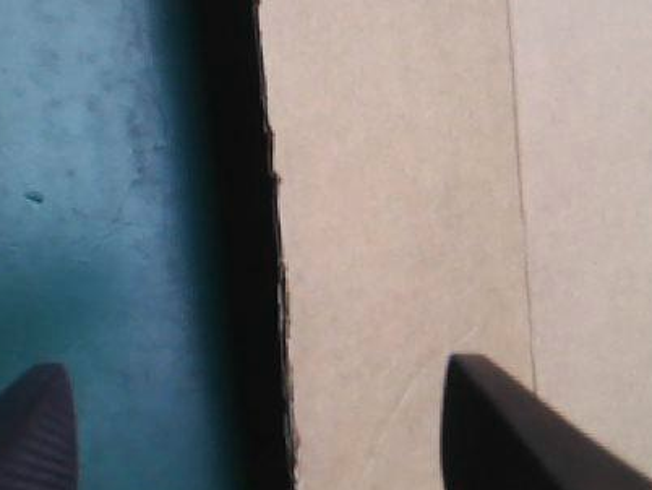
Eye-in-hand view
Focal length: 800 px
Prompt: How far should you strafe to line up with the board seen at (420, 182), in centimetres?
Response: 4 centimetres to the right, roughly.

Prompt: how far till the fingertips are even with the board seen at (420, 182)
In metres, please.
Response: That'd be 0.10 metres.

